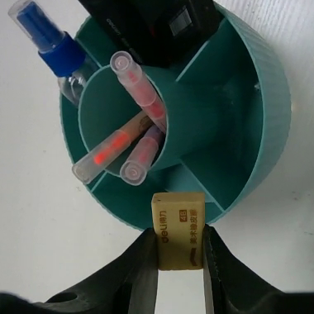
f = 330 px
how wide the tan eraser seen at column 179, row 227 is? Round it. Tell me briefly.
roughly 2 centimetres

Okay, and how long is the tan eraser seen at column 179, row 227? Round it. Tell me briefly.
Best guess, 4 centimetres.

